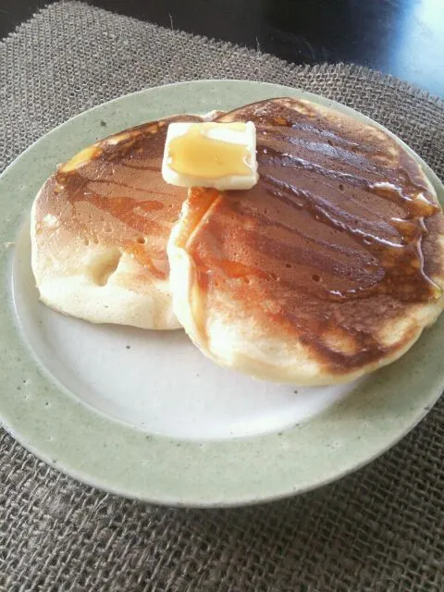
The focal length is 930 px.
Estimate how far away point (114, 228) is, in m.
0.40
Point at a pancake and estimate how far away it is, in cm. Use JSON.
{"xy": [108, 230], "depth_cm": 39.6}
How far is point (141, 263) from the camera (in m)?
0.39
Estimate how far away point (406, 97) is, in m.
0.51
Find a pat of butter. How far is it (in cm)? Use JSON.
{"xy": [211, 155], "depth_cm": 37.8}
